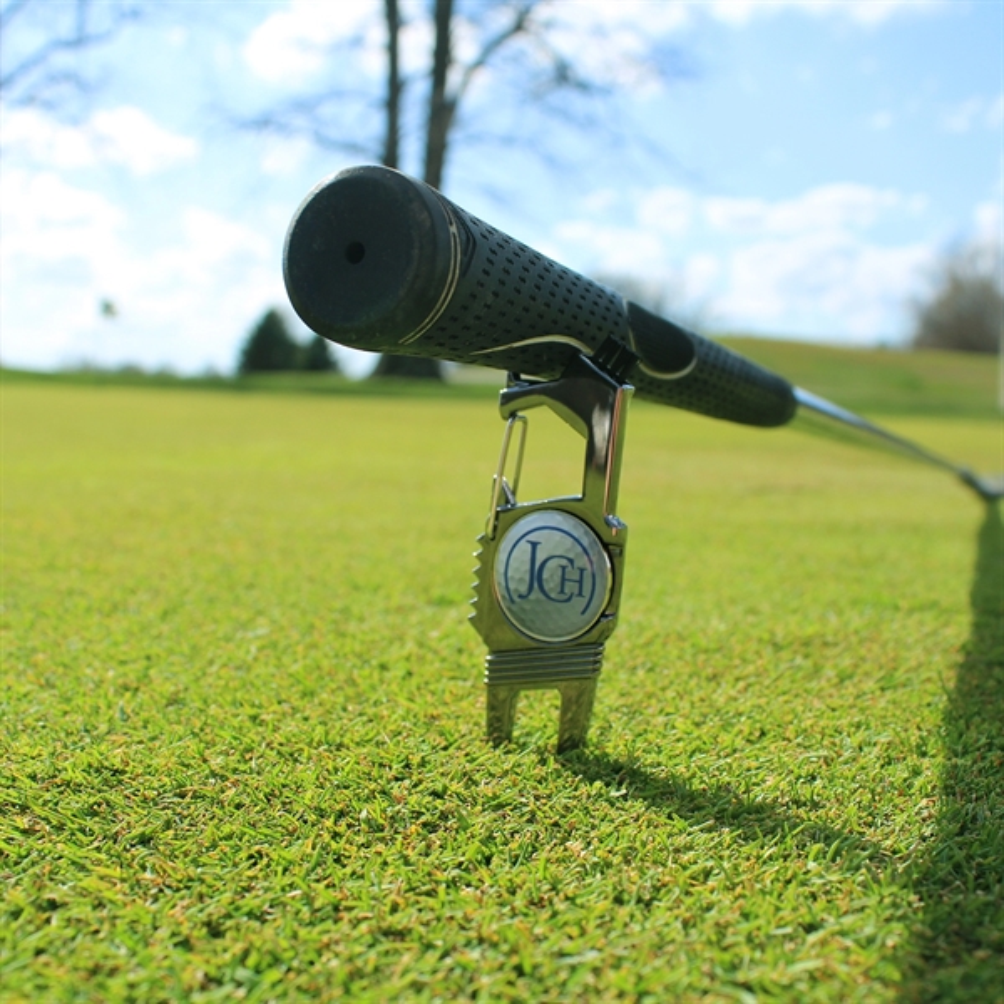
Q: Planning a pinch grasp on the golf club grip located at (489, 298): how wide is it, in cm?
A: About 2.4 centimeters.
Q: The divot repair tool located at (554, 554), length end to end, in cm?
A: About 7.9 centimeters.
Q: is the divot repair tool located at (554, 554) over 5 centimeters wide
(yes/no)
A: No.
Q: For my lab report, what is the width of the round ball marker, in cm?
A: About 2.3 centimeters.
Q: How far is the divot repair tool located at (554, 554) from the golf club grip located at (489, 298), in cm?
A: About 5.3 centimeters.
